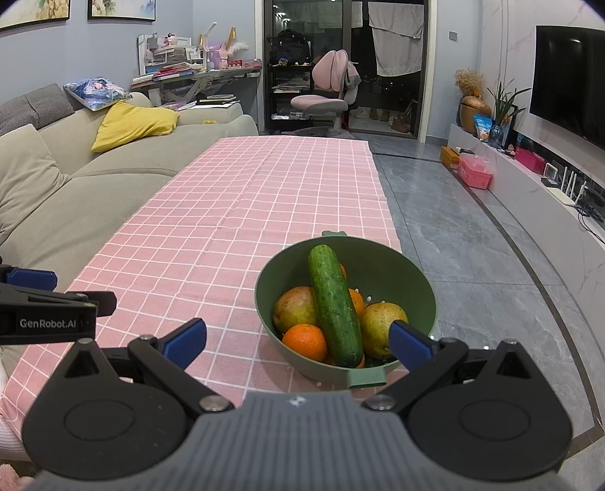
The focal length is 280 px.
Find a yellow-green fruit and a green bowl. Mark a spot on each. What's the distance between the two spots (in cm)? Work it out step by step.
Yellow-green fruit: at (382, 321), depth: about 28.4 cm
Green bowl: at (416, 280), depth: about 32.4 cm
Difference in the image plane: about 6.8 cm
Depth difference = 32.4 - 28.4 = 4.0 cm
Distance = sqrt(difference in the image plane^2 + depth difference^2) = sqrt(6.8^2 + 4.0^2) = 7.9 cm
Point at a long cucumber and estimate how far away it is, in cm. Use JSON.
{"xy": [335, 306], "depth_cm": 27.5}
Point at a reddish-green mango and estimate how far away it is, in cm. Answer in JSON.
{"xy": [293, 308], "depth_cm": 30.9}
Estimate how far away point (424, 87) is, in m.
2.398
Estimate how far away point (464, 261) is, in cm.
111.2
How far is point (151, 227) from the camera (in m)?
0.549
